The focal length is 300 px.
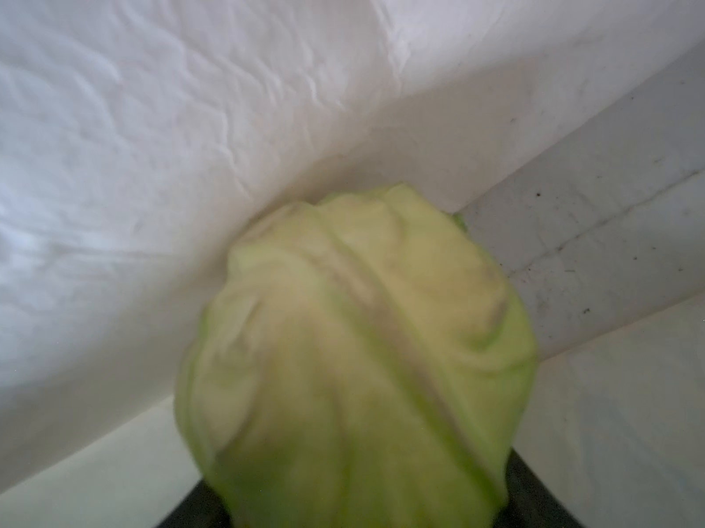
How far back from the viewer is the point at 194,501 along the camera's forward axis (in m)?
0.063

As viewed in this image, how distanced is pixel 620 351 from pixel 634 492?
53 mm

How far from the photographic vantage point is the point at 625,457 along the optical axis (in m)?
0.106

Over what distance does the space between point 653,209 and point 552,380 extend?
0.288 ft

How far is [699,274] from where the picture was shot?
0.125 metres

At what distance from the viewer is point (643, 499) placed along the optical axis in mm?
97

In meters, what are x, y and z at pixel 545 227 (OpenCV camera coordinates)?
(0.099, -0.017, 0.146)

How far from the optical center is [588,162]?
13.5cm

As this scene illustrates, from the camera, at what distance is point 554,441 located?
4.83 inches

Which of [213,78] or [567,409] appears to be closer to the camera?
[213,78]

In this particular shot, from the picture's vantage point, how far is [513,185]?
14.9 cm

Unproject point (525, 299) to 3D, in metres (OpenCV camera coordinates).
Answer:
(0.093, 0.018, 0.154)

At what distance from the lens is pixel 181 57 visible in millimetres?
41

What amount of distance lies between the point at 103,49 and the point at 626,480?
0.176 m

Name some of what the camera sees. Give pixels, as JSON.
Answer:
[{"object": "blurred light-green cabbage", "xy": [358, 357]}]

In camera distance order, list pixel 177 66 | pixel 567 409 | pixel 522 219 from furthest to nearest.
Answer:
pixel 522 219 > pixel 567 409 > pixel 177 66

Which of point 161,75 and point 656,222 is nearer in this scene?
point 161,75

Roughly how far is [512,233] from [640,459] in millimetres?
98
